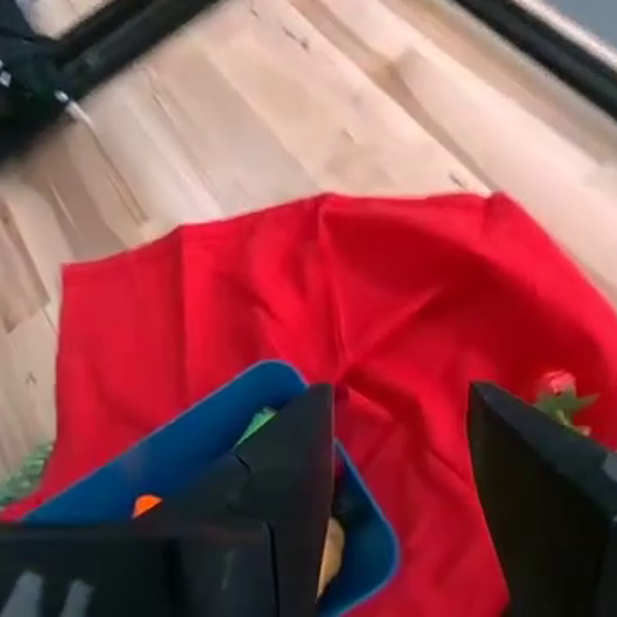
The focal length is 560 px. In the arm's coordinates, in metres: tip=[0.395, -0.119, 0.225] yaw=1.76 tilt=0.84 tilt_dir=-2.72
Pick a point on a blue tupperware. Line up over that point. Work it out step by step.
Blue tupperware: pixel (160, 465)
Going straight down, the gripper lands at: (479, 514)
Gap right in the image ~ -0.174 m
Gap up in the image ~ 0.026 m
Image right, in the arm's axes = (cos(yaw), sin(yaw)) = (cos(1.76), sin(1.76)) = (-0.188, 0.982)
Image up, in the arm's axes = (-sin(yaw), cos(yaw)) = (-0.982, -0.188)
Move = gap right * image right + gap up * image up = -0.174 * (-0.188, 0.982) + 0.026 * (-0.982, -0.188) = (0.007, -0.176) m
Target = tip + move = (0.395, -0.119) + (0.007, -0.176) = (0.402, -0.295) m
Length of the move = sqrt(0.007**2 + (-0.176)**2) = 0.176 m
Lined up before the move (within 0.02 m)? 0.176 >= 0.02, so no
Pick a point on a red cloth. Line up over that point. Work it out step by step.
Red cloth: pixel (415, 297)
Going straight down, the gripper lands at: (479, 514)
Gap right in the image ~ -0.027 m
Gap up in the image ~ 0.130 m
Image right, in the arm's axes = (cos(yaw), sin(yaw)) = (cos(1.76), sin(1.76)) = (-0.188, 0.982)
Image up, in the arm's axes = (-sin(yaw), cos(yaw)) = (-0.982, -0.188)
Move = gap right * image right + gap up * image up = -0.027 * (-0.188, 0.982) + 0.130 * (-0.982, -0.188) = (-0.123, -0.051) m
Target = tip + move = (0.395, -0.119) + (-0.123, -0.051) = (0.272, -0.170) m
Length of the move = sqrt((-0.123)**2 + (-0.051)**2) = 0.133 m
Lined up before the move (within 0.02 m)? 0.133 >= 0.02, so no
